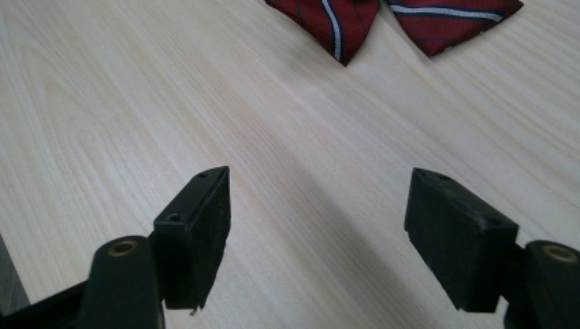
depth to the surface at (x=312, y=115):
17.5 cm
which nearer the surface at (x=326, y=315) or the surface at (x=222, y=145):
The surface at (x=326, y=315)
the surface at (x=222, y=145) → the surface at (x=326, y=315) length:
10.7 cm
